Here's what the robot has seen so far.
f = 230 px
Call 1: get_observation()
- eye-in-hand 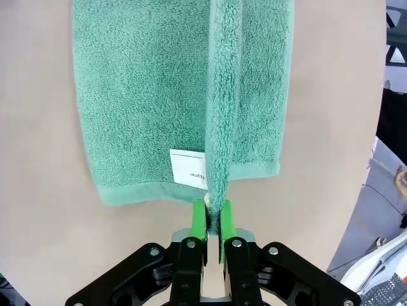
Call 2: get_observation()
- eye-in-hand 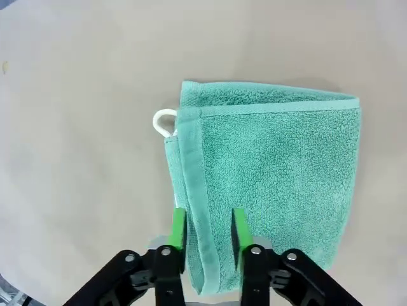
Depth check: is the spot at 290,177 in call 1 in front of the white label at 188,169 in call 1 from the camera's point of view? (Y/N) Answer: N.
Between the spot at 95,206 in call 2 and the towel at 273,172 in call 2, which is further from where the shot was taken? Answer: spot at 95,206 in call 2
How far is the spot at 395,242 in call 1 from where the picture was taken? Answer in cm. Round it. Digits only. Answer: 46
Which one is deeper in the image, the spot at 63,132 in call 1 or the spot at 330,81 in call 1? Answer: spot at 330,81 in call 1
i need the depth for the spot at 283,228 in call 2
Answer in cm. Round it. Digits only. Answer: 21
